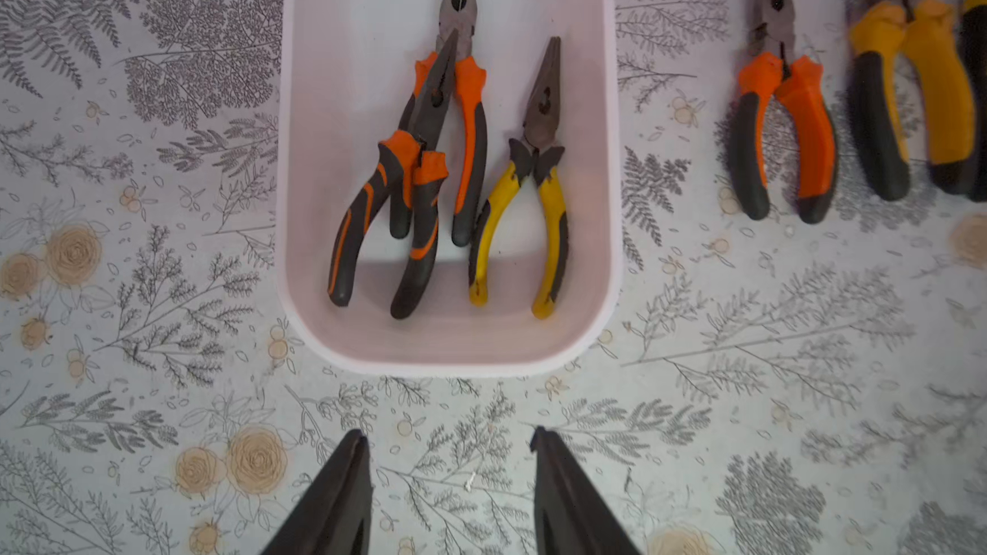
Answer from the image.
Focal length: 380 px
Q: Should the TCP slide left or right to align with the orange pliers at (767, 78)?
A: Right, judging by the image.
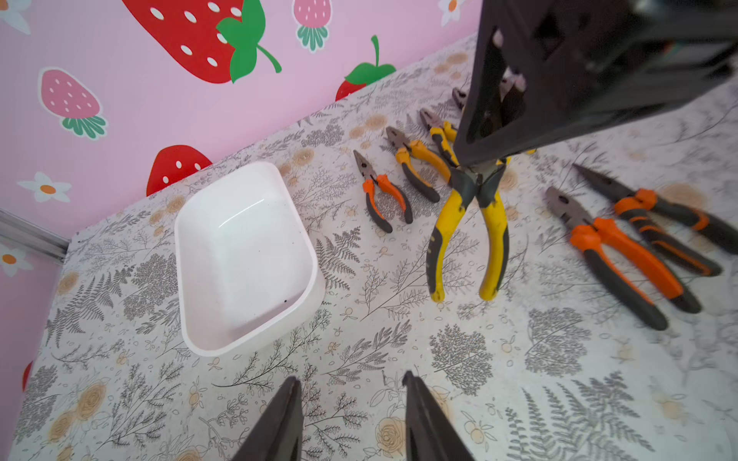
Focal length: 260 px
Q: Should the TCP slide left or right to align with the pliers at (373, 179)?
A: Right, judging by the image.
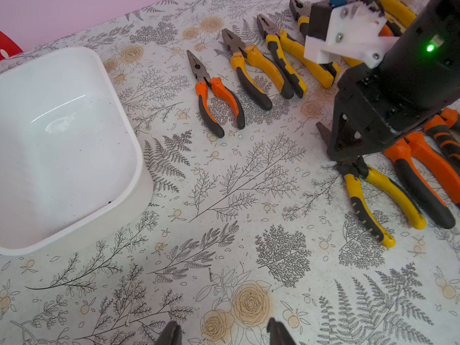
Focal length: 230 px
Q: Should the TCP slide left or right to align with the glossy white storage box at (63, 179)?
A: Left, judging by the image.
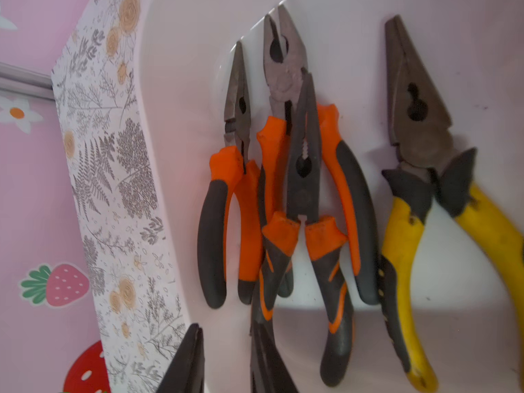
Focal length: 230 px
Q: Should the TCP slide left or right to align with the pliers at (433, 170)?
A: Right, judging by the image.
